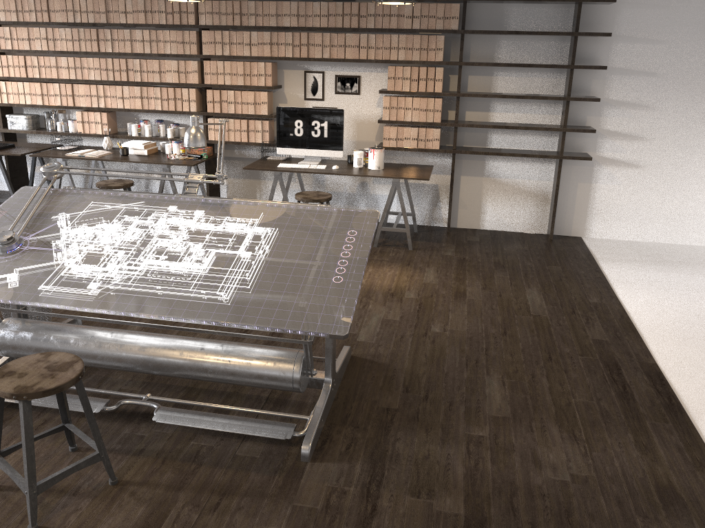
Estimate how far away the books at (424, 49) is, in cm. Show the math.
Opposite edges: (424, 35), (423, 61)
Real span: about 24.1 cm
Span in the image = sqrt((424 - 423)^2 + (61 - 35)^2) = 26 px
Focal length: about 610 px
Distance from the camera = focal length * real span / span in the image = 610 * 24.1 / 26 = 565.4 cm
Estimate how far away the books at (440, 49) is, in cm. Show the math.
Opposite edges: (440, 35), (439, 61)
Real span: about 24.0 cm
Span in the image = sqrt((440 - 439)^2 + (61 - 35)^2) = 26 px
Distance from the camera = focal length * real span / span in the image = 610 * 24.0 / 26 = 563.1 cm
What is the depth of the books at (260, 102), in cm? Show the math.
Opposite edges: (260, 91), (260, 114)
Real span: about 22.8 cm
Span in the image = 114 - 91 = 23 px
Distance from the camera = focal length * real span / span in the image = 610 * 22.8 / 23 = 604.7 cm
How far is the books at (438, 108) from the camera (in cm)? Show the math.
Opposite edges: (438, 98), (437, 122)
Real span: about 23.2 cm
Span in the image = sqrt((438 - 437)^2 + (122 - 98)^2) = 24 px
Distance from the camera = focal length * real span / span in the image = 610 * 23.2 / 24 = 589.7 cm
